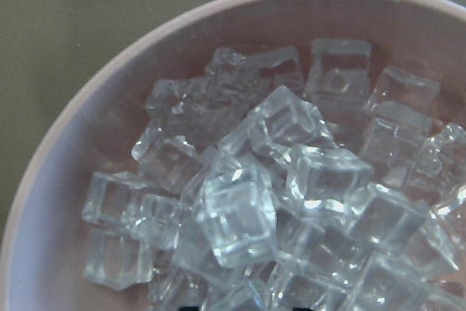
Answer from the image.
How wide does the ice seen at 119,259 measure? 3 cm.
